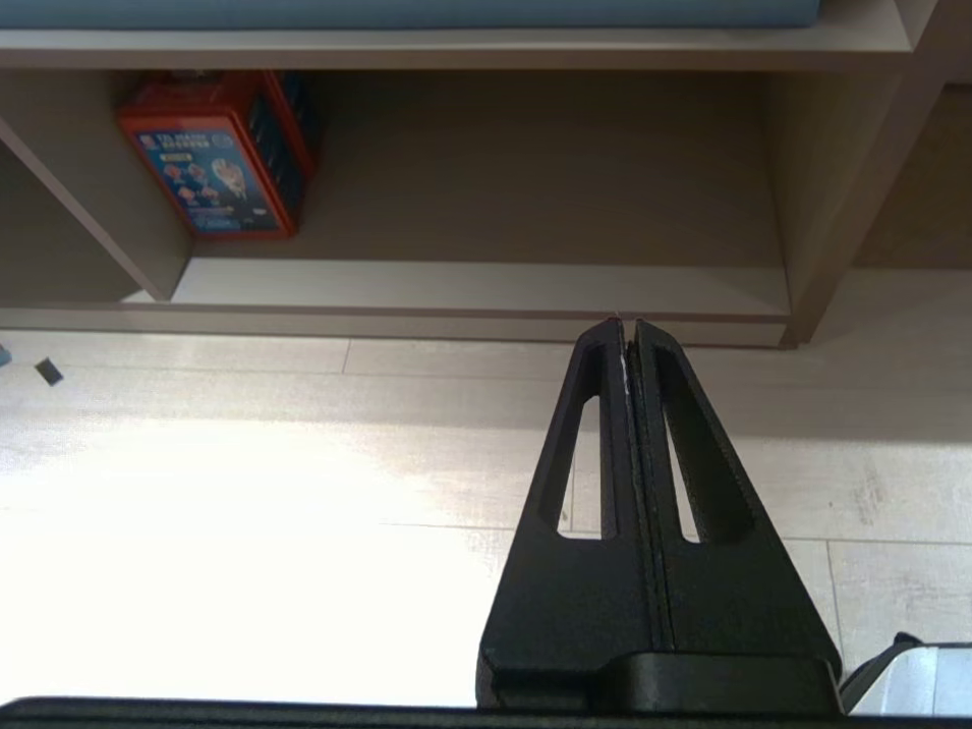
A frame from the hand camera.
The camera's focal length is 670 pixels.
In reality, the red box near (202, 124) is 15.7 centimeters wide.
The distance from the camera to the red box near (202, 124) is 72.6 centimeters.
